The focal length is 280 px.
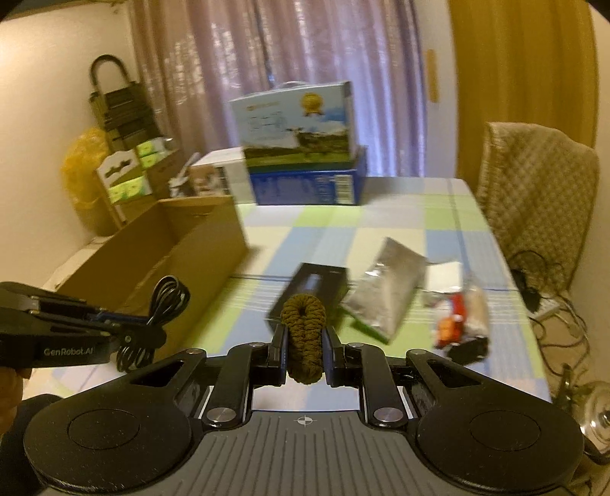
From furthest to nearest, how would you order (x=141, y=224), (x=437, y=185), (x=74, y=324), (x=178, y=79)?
(x=178, y=79), (x=437, y=185), (x=141, y=224), (x=74, y=324)

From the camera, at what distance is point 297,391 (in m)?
0.323

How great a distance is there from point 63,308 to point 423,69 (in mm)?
1621

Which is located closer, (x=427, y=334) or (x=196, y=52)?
(x=427, y=334)

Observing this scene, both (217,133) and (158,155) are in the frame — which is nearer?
(158,155)

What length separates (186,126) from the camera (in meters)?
1.729

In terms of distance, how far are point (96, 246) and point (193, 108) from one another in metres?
1.109

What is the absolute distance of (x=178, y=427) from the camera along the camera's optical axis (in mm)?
50

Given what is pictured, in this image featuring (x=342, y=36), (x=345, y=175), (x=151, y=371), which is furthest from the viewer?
(x=342, y=36)

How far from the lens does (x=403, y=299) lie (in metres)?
0.395

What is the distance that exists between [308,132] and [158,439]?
63.9 cm

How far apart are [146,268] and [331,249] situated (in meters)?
0.403

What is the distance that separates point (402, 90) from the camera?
1.226 m

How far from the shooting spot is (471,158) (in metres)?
0.671

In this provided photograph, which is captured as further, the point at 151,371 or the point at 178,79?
the point at 178,79

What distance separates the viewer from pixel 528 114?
52.2cm

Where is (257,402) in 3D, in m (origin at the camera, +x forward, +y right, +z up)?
(0.316, -0.058, -0.169)

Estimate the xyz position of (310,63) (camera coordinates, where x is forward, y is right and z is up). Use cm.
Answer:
(130.2, 3.1, 111.3)

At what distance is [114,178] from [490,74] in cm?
179.5

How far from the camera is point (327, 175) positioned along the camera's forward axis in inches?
25.24

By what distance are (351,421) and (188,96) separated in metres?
2.086

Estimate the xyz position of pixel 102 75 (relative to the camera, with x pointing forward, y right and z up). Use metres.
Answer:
(1.293, -1.433, 1.328)

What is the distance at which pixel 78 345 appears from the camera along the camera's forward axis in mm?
116
